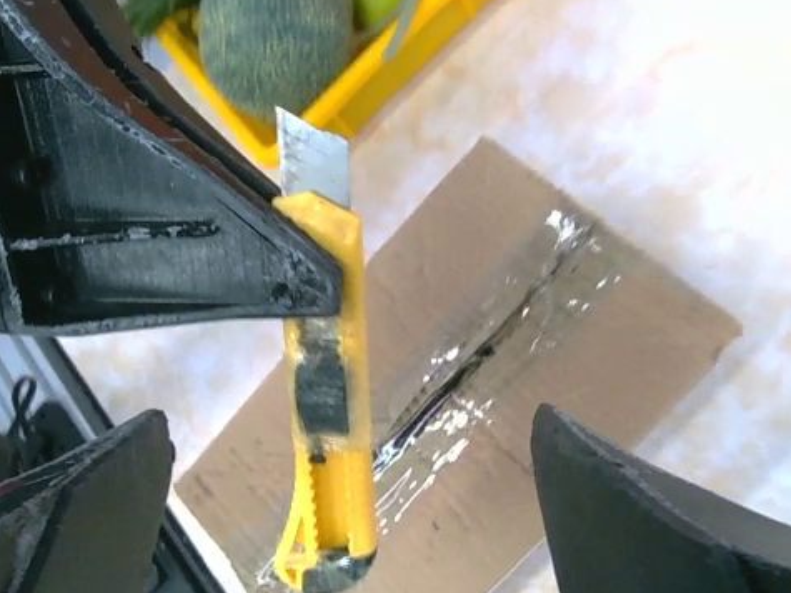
Euclidean distance to the express box near (503, 363) from fingertips:
19.1 cm
